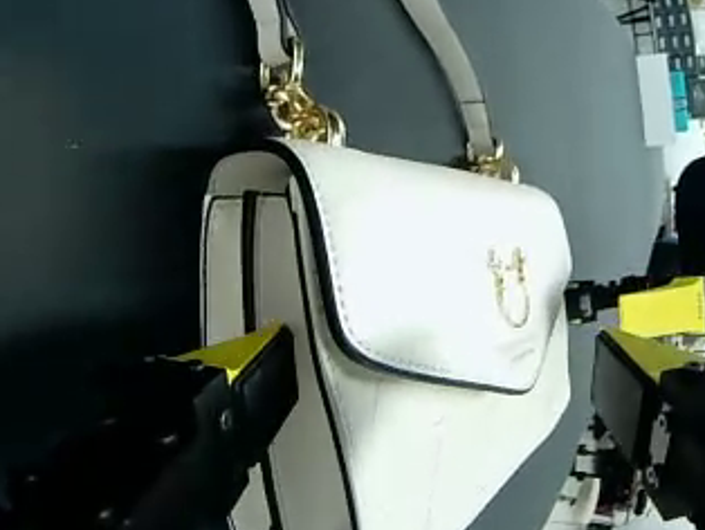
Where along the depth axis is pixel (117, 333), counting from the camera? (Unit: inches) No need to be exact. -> Roughly 5 in.
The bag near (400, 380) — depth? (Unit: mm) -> Roughly 132 mm.
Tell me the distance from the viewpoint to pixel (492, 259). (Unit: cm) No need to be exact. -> Roughly 18 cm.
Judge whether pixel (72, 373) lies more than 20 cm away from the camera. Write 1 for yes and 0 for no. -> 0
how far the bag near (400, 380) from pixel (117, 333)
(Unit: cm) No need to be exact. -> Roughly 8 cm.
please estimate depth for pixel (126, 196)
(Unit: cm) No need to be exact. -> Roughly 13 cm.
